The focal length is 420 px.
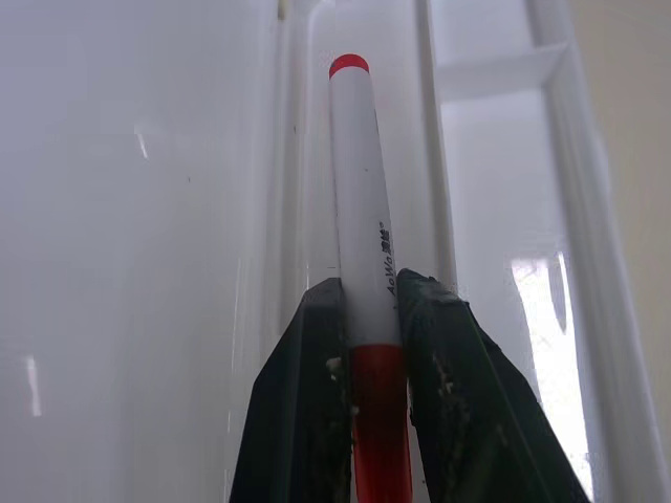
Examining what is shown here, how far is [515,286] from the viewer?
0.12 metres

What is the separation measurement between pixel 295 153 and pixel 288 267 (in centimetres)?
4.2

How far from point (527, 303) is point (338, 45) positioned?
0.12 m

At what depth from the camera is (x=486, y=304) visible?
0.12m

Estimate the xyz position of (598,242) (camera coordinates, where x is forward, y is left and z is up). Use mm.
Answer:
(113, -72, 3)

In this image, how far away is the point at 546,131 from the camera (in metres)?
0.13

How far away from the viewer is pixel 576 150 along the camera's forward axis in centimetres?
12.3

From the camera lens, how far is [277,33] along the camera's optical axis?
0.545ft

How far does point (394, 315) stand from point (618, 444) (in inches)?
2.66

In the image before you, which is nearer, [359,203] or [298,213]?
[359,203]

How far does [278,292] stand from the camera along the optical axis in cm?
13.3

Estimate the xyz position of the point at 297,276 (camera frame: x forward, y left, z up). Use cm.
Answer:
(13.3, 1.2, -0.7)

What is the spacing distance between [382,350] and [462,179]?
0.07m

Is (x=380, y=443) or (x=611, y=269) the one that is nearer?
(x=380, y=443)

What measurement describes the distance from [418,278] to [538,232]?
5.3 centimetres

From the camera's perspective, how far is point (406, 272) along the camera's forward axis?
9.3cm

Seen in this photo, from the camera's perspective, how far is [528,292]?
11.6 cm

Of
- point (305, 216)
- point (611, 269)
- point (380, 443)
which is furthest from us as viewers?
point (305, 216)

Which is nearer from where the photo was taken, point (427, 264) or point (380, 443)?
point (380, 443)

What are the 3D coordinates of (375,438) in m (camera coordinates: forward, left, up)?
(0.080, -0.008, -0.036)

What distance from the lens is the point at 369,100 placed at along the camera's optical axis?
0.377ft

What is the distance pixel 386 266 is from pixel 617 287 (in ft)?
0.21

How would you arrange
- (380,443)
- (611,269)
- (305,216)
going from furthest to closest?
(305,216) → (611,269) → (380,443)
